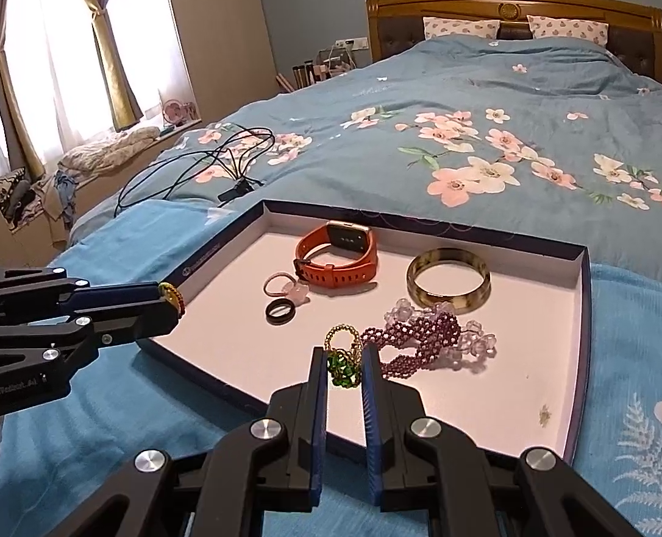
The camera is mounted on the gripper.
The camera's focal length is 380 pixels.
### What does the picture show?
Black grippers reach toward a shallow white tray of jewelry and a smart band on a bed with blue floral bedding.

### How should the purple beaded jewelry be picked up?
Grip it gently and lift it slowly so the beads don't snag or break.

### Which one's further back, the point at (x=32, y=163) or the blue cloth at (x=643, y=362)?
the point at (x=32, y=163)

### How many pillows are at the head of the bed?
There are two pillows at the head of the bed.

